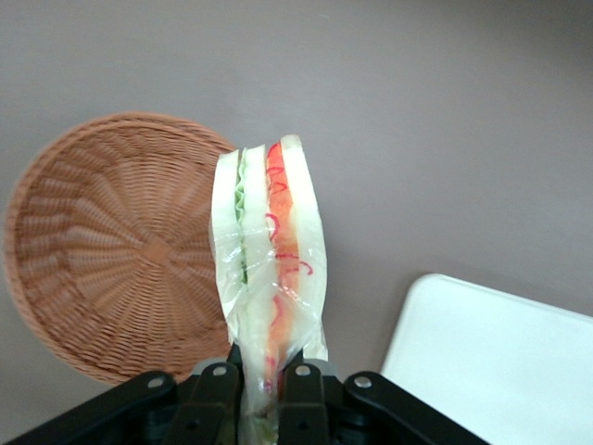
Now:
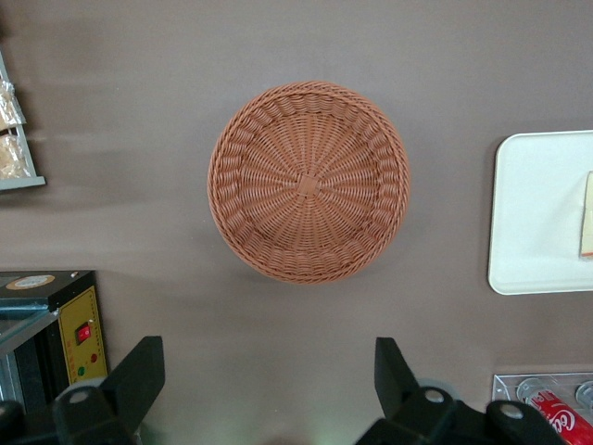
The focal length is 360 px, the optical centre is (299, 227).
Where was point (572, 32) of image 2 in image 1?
[530, 178]
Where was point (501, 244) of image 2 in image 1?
hidden
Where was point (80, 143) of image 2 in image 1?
out of view
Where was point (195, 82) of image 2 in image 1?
[55, 69]
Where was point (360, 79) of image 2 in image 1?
[269, 142]
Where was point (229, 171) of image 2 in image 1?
[53, 198]
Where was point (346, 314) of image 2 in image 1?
hidden
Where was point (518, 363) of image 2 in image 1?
out of view
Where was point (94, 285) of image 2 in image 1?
out of view
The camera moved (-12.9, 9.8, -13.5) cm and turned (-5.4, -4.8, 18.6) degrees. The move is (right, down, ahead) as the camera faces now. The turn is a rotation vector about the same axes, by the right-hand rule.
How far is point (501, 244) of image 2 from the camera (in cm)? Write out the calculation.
Match in image 1: hidden, so can't triangulate
Depth by eye ≈ 59.1 cm
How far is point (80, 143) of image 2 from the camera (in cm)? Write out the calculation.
Match in image 1: out of view, so can't triangulate
Depth by eye ≈ 56.2 cm
